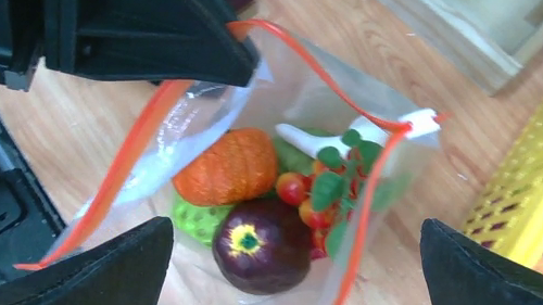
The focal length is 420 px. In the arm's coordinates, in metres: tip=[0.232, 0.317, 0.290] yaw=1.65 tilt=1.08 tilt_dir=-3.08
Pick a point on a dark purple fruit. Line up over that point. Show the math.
Dark purple fruit: pixel (262, 242)
Spot straight below the gripper: (297, 247)
Offset right in the picture ≈ -0.023 m
Offset up in the picture ≈ 0.003 m
Picture right, in the arm's axes = (cos(yaw), sin(yaw)) = (cos(1.65), sin(1.65)) = (-0.079, 0.997)
Picture up, in the arm's axes = (-sin(yaw), cos(yaw)) = (-0.997, -0.079)
Move = offset right × picture right + offset up × picture up = -0.023 × (-0.079, 0.997) + 0.003 × (-0.997, -0.079) = (-0.001, -0.023) m
Goal = tip + move = (0.232, 0.317) + (-0.001, -0.023) = (0.231, 0.294) m
Distance to move = √((-0.001)² + (-0.023)²) = 0.023 m
Lined up before the move (within 0.02 m)? 0.023 ≥ 0.02, so no
